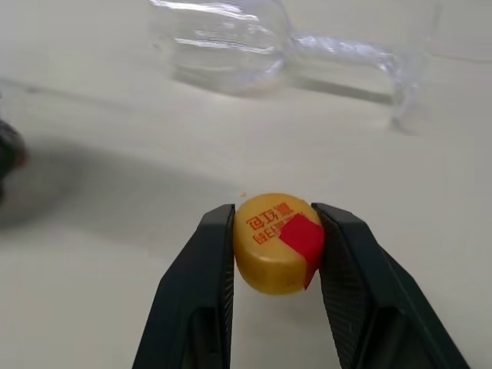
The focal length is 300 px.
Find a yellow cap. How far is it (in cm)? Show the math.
Position in the image: (273, 242)
Endpoints: (278, 193), (278, 294)
Span in the image = 294 - 193 = 101 px
True span ~ 2.9 cm
Distance = focal length * true span / span in the image = 300 * 2.9 / 101 = 8.6 cm
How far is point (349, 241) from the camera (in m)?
0.07
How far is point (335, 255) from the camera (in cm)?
7.6
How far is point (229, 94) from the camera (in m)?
0.22
